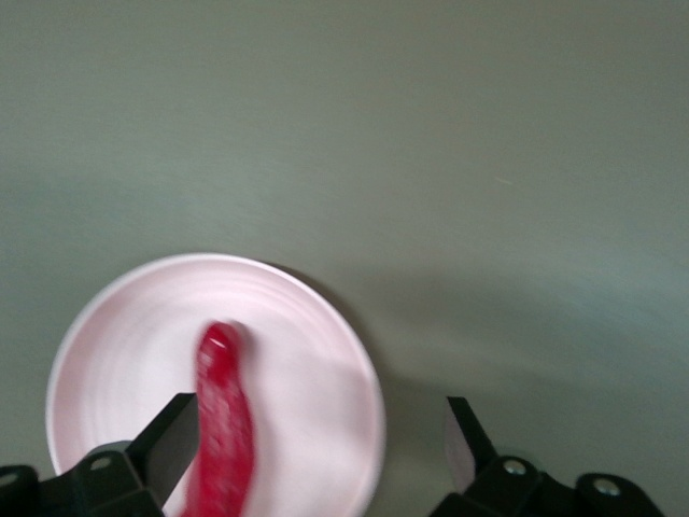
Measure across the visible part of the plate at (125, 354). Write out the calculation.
True span: about 19.8 cm
Edges: (60, 345), (384, 418)
Apparent span = sqrt((384 - 60)^2 + (418 - 345)^2) = 332 px
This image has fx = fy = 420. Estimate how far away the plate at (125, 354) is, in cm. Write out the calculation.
Depth = focal length * true span / apparent span = 420 * 19.8 / 332 = 25.0 cm
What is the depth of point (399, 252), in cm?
26.1
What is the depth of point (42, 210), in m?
0.269
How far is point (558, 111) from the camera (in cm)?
25.5
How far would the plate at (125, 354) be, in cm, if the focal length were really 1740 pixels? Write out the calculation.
Depth = focal length * true span / apparent span = 1740 * 19.8 / 332 = 103.8 cm
